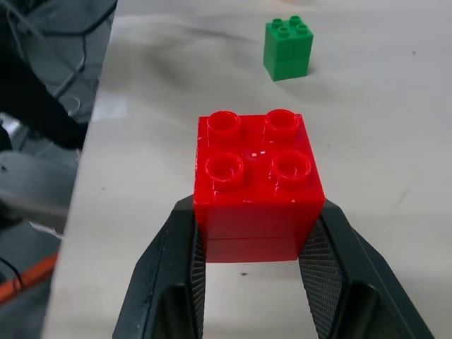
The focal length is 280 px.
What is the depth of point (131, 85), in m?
0.252
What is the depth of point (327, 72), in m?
0.240
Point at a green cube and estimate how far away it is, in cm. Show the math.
Position in the image: (287, 48)
Edges: (286, 79), (290, 18)
Size in pixels = sqrt((290 - 286)^2 + (79 - 18)^2) = 61 px
Real size ≈ 4.7 cm
Distance = focal length * real size / size in pixels = 280 * 4.7 / 61 = 21.6 cm
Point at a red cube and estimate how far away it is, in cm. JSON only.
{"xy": [258, 180], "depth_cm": 6.9}
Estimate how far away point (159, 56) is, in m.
0.279
